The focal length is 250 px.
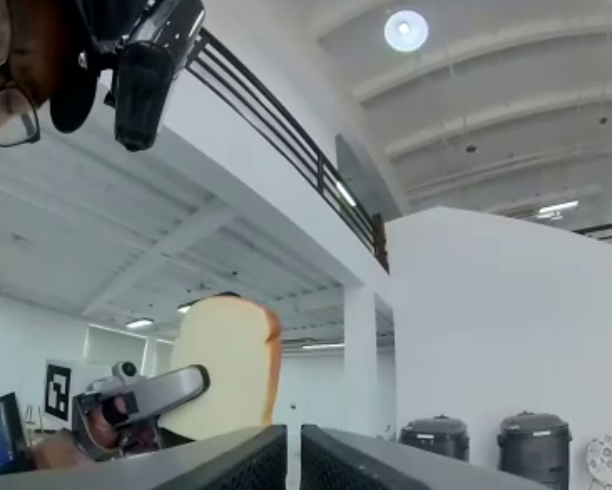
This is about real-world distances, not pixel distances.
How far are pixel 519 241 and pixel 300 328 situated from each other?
395.7 centimetres

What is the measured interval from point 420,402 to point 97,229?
144.77 inches

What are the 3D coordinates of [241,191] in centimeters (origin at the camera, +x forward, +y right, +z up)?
(135.1, -34.0, 29.3)

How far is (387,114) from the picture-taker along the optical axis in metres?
5.00

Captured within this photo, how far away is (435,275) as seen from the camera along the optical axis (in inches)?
115.56

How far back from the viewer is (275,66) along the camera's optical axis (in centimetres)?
282.6

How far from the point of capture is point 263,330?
0.18 meters

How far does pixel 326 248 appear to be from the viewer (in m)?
1.88

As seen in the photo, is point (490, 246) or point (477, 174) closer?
point (490, 246)

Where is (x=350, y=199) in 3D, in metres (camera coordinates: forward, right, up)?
(3.226, 0.554, 0.572)

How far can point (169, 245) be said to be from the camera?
1.93 metres

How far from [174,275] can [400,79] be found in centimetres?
489.9

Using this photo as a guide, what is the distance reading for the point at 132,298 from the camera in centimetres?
344.7

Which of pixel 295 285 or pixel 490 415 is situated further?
pixel 295 285

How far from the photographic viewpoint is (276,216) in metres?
1.53

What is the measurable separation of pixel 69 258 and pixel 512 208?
29.822 feet

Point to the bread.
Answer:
[226, 363]

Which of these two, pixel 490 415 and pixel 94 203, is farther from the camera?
pixel 490 415
